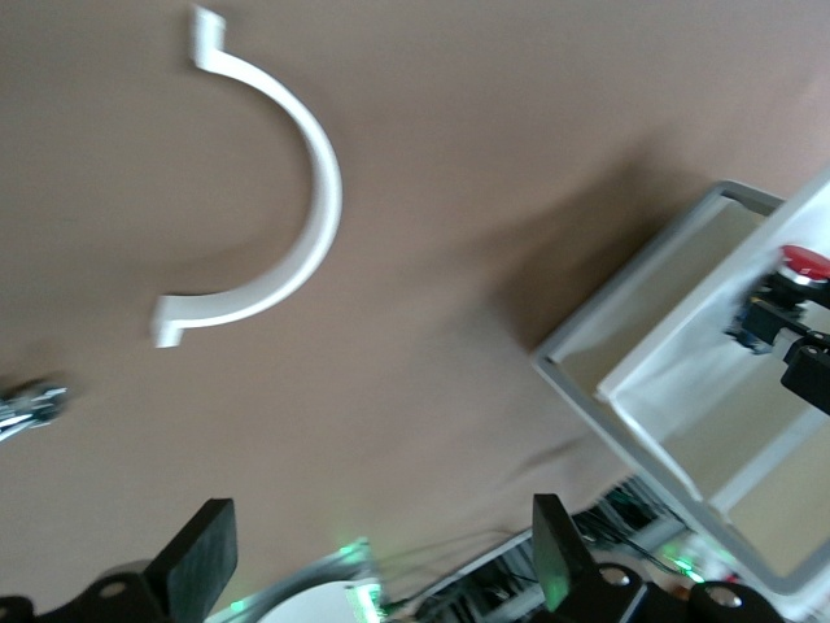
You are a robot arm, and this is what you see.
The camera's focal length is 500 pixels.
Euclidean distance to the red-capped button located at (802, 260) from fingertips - 33 centimeters
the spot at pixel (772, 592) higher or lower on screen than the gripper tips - lower
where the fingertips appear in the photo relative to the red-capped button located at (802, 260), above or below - below
